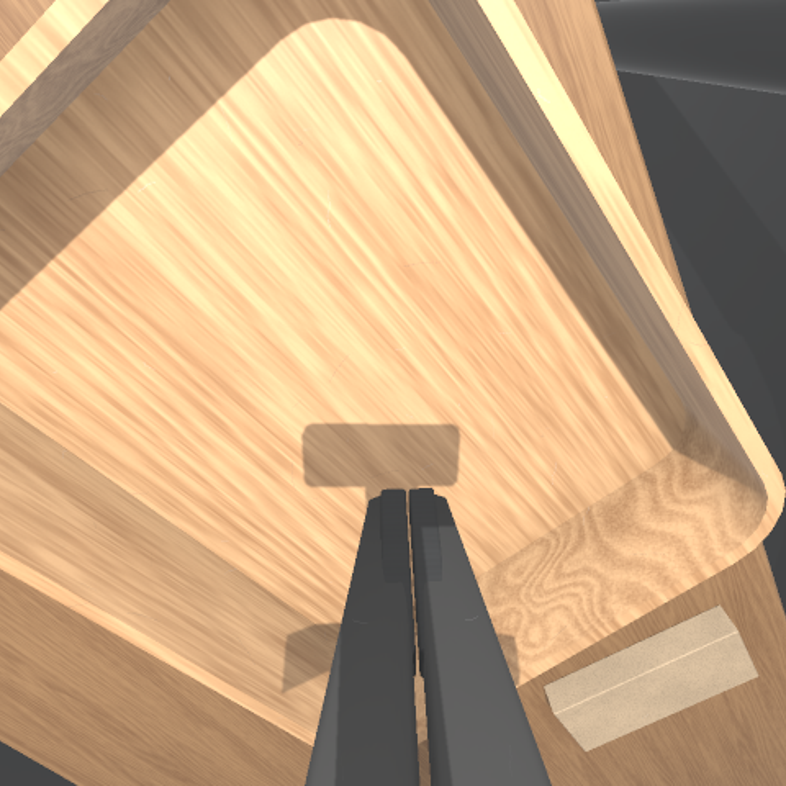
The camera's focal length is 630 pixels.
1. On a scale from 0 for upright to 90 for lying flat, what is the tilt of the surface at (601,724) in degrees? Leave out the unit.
90
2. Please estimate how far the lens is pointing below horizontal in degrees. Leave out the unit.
59
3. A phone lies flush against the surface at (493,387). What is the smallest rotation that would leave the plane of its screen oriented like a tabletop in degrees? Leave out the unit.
0
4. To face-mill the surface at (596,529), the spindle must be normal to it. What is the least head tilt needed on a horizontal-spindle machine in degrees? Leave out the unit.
0
